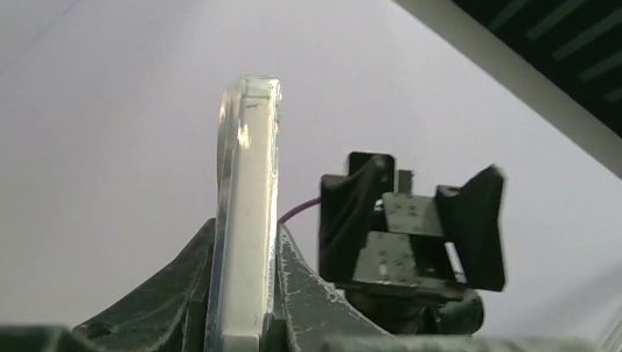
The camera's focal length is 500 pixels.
Can you tell how far the point at (x=530, y=239) is from the camera, in cm?
82.6
Between the point at (x=530, y=239) and the point at (x=91, y=336), what's the distance, in cm?
85.1
How far away from the viewer does the point at (x=603, y=146) sit, in cm?
258.0
What distance separates the point at (x=459, y=231) from the camera, in cm?
32.0
